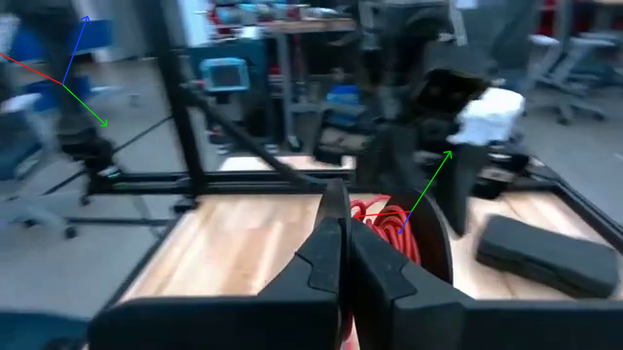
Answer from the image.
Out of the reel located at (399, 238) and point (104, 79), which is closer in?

the reel located at (399, 238)

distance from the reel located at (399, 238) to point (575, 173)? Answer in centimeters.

256 cm

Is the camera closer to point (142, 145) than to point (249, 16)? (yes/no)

no

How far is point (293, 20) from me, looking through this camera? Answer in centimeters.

214 cm

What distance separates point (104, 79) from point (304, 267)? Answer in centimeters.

540 cm

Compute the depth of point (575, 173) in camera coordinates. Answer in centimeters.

205 cm

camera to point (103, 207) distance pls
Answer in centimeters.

204 cm

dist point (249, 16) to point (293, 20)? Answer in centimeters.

29 cm

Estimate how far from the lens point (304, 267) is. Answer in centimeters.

7 cm

